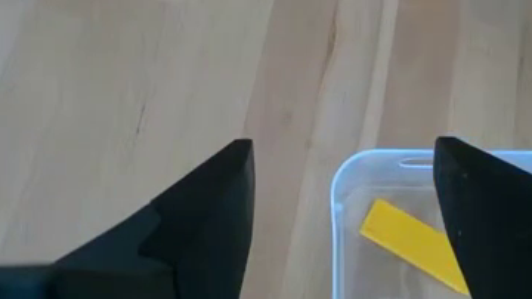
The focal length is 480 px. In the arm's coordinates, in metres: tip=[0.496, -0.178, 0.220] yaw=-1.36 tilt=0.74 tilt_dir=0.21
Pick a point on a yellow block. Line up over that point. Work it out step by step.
Yellow block: pixel (393, 228)
Spot straight below the gripper: (316, 241)
Error right in the picture ~ 0.050 m
Error up in the picture ~ 0.007 m
Picture right, in the arm's axes = (cos(yaw), sin(yaw)) = (cos(-1.36), sin(-1.36)) = (0.209, -0.978)
Picture up, in the arm's axes = (-sin(yaw), cos(yaw)) = (0.978, 0.209)
Move = error right * picture right + error up * picture up = 0.050 * (0.209, -0.978) + 0.007 * (0.978, 0.209) = (0.017, -0.047) m
Goal = tip + move = (0.496, -0.178) + (0.017, -0.047) = (0.513, -0.225) m
Length of the move = sqrt(0.017**2 + (-0.047)**2) = 0.050 m
Already lined up (within 0.02 m)? 0.050 >= 0.02, so no
